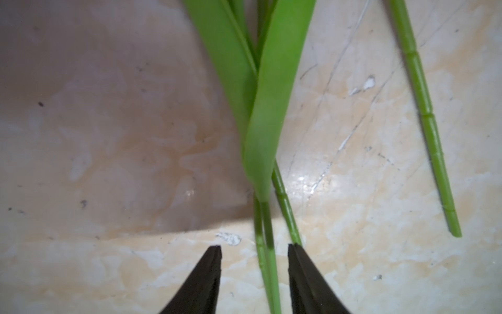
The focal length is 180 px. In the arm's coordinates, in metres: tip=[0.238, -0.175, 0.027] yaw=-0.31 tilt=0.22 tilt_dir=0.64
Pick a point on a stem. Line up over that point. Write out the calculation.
Stem: pixel (398, 11)
Spot straight below the gripper: (249, 227)
Offset right in the picture: about 0.075 m
Offset up in the picture: about 0.114 m
Picture right, in the arm's axes = (cos(yaw), sin(yaw)) = (cos(-0.31), sin(-0.31)) = (0.952, -0.305)
Picture up, in the arm's axes = (-sin(yaw), cos(yaw)) = (0.305, 0.952)
Move = offset right * picture right + offset up * picture up = 0.075 * (0.952, -0.305) + 0.114 * (0.305, 0.952) = (0.106, 0.086) m
Goal = tip + move = (0.238, -0.175) + (0.106, 0.086) = (0.344, -0.089) m
Length of the move = sqrt(0.106^2 + 0.086^2) = 0.136 m
Lined up to begin with (within 0.02 m)? 0.136 >= 0.02, so no
